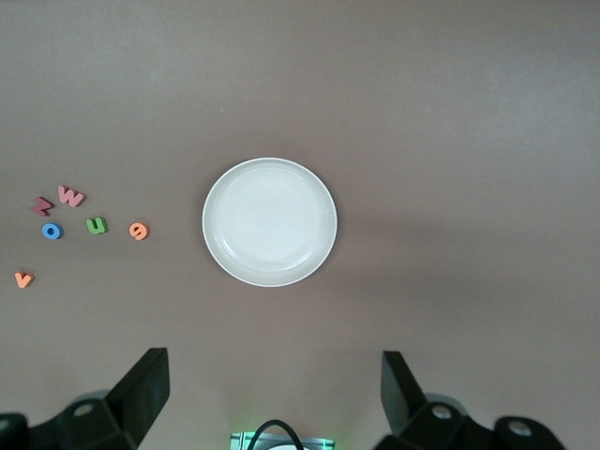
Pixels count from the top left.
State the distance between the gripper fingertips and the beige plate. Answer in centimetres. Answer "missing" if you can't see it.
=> about 40.1 centimeters
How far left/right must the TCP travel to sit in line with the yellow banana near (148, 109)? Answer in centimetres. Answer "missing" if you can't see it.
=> missing
